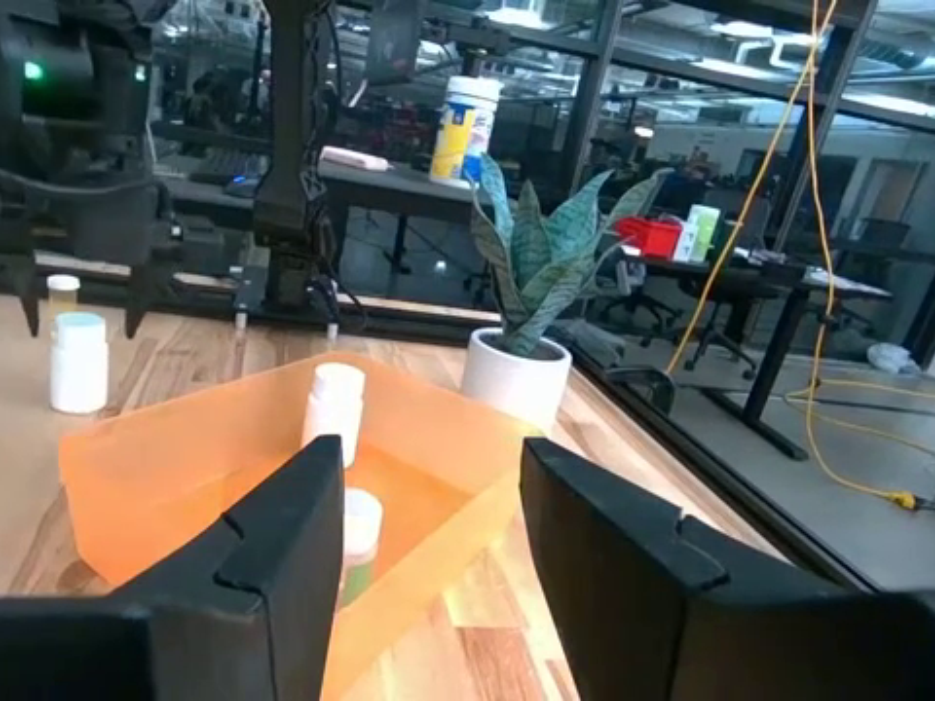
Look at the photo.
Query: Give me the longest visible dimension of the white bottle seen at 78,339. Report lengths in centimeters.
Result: 7.6 cm
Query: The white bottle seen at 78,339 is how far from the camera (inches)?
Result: 17.9 in
